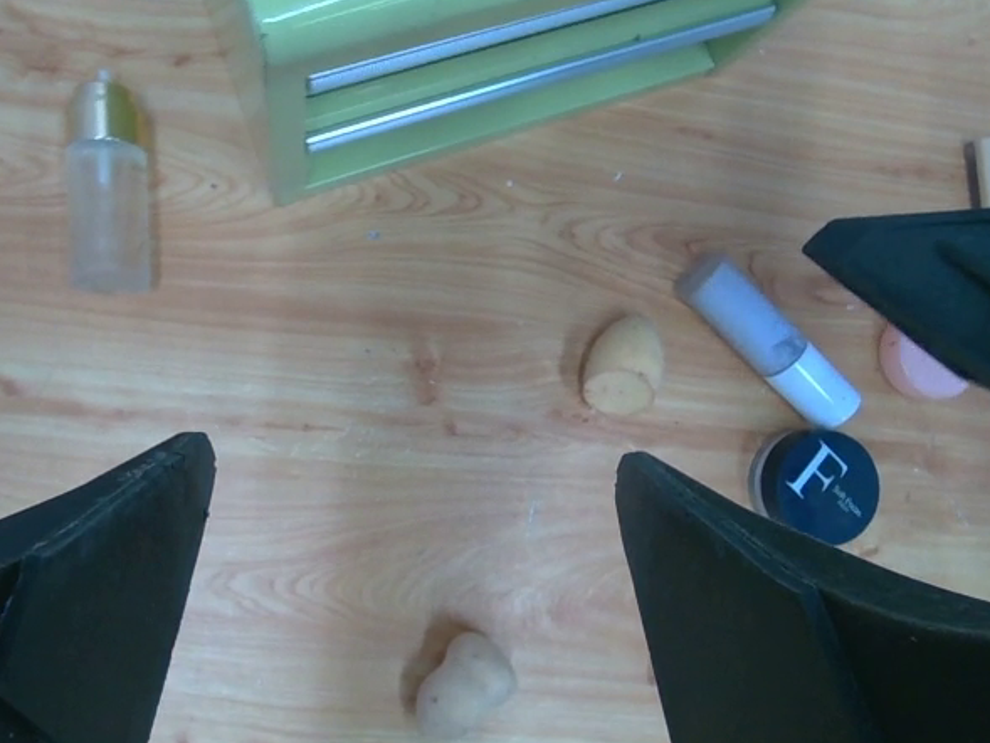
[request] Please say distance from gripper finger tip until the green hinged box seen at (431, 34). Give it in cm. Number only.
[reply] 15.0
